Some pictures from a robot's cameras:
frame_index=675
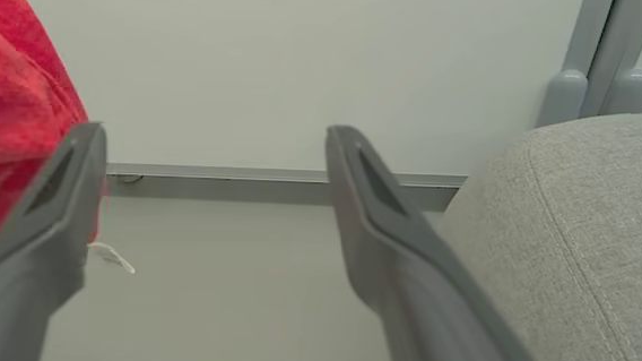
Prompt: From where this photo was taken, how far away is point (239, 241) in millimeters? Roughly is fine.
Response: 749

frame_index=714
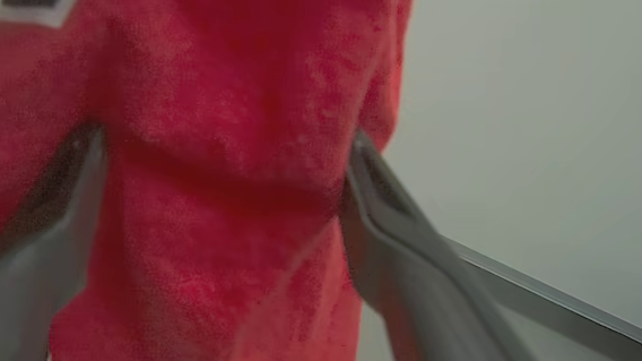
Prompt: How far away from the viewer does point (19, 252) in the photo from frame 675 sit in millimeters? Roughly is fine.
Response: 75

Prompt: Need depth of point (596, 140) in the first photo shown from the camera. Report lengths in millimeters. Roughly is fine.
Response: 394

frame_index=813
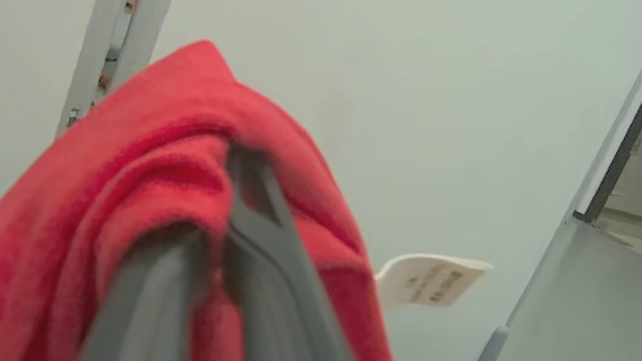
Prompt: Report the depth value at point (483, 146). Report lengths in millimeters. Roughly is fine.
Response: 1048

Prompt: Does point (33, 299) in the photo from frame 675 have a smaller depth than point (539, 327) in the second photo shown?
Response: yes

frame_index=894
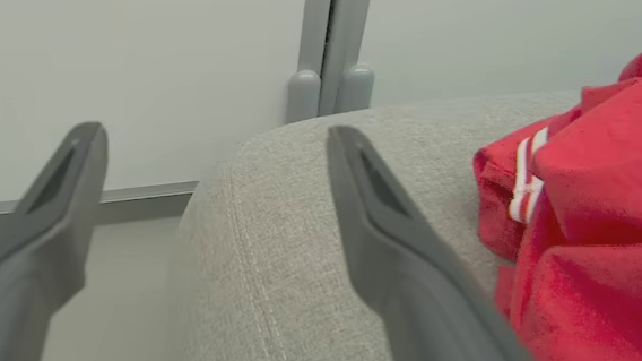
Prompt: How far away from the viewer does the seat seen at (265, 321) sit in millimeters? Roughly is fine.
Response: 287

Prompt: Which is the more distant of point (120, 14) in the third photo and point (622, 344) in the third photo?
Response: point (622, 344) in the third photo

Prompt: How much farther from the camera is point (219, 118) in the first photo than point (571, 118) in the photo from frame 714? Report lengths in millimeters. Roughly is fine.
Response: 107

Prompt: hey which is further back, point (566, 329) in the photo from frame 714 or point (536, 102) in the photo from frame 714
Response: point (566, 329) in the photo from frame 714

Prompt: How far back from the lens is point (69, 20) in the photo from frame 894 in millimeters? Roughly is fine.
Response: 523

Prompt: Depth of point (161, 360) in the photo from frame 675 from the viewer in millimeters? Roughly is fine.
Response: 616

